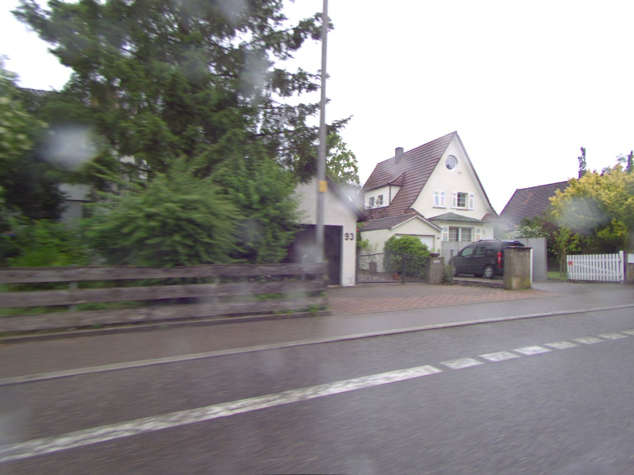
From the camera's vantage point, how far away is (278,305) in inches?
271

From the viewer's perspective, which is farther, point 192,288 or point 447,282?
point 447,282

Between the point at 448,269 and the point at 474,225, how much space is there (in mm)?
17437

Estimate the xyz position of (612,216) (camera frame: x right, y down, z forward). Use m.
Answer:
(11.46, -0.79, 15.45)

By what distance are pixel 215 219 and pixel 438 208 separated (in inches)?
1075

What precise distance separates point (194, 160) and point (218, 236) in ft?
7.25

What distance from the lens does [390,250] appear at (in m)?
17.0

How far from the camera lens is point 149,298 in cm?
651

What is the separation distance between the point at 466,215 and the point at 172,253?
30391 millimetres

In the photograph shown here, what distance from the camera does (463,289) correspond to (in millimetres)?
10698

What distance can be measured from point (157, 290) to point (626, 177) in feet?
55.1

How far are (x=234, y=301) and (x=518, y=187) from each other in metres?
47.9

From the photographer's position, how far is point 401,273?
14.9 meters

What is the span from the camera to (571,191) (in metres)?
16.2

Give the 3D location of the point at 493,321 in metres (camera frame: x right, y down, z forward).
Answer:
(3.08, 1.41, 6.90)

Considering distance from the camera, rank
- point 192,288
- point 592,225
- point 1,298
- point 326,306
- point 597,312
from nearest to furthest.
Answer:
point 1,298, point 192,288, point 326,306, point 597,312, point 592,225

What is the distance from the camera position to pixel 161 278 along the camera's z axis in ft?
21.1

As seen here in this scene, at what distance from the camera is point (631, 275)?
1484cm

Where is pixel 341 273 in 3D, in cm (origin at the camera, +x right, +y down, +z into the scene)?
(86, 124, 1387)

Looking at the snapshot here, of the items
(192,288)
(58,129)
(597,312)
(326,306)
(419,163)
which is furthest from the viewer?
(419,163)

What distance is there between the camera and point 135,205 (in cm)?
617

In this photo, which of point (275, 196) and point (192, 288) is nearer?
point (192, 288)

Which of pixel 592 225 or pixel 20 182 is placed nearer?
pixel 20 182
